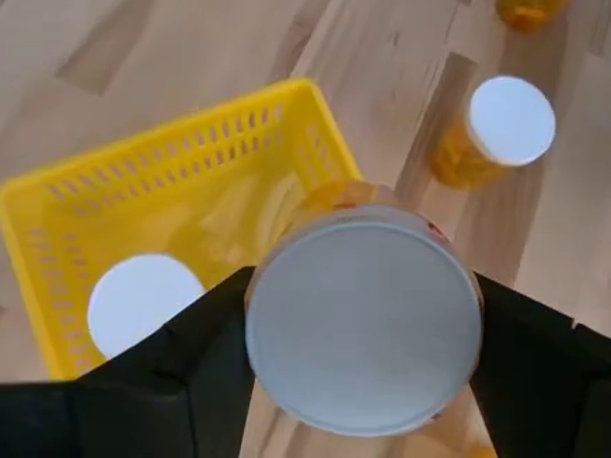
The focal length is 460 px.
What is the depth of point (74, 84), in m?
0.267
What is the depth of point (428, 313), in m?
0.085
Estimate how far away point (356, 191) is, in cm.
11.0
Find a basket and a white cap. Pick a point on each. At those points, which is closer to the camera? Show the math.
Basket: pixel (188, 192), depth ≈ 25.7 cm
White cap: pixel (512, 122), depth ≈ 22.2 cm
Compare the depths: 22.2 < 25.7
Closer to the camera: white cap
